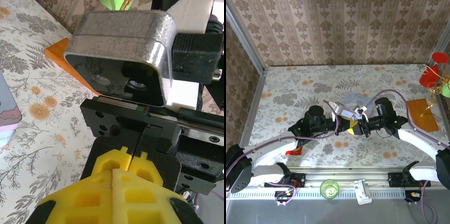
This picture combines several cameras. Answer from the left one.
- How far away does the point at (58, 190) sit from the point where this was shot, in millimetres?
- About 290 millimetres.
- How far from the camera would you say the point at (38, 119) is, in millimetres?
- About 346 millimetres.
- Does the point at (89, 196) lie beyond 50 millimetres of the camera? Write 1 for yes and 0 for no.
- 1
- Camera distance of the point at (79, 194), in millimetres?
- About 71 millimetres.
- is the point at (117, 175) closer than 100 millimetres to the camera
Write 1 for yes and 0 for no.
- 1
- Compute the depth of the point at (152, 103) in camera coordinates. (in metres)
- About 0.096 metres.
